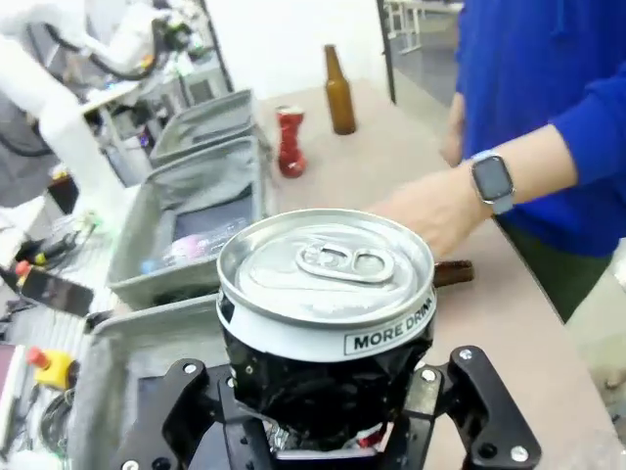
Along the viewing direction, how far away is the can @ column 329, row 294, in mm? The camera is 88 mm from the can @ column 329, row 294.
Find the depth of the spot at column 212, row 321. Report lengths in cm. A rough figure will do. Estimated at 39 cm.
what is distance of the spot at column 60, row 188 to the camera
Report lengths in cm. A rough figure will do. It's about 188 cm away.
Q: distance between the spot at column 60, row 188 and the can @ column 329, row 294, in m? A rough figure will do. Roughly 2.47 m.
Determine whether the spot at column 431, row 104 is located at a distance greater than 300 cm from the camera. no
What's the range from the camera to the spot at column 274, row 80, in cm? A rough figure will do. Depth: 185 cm.
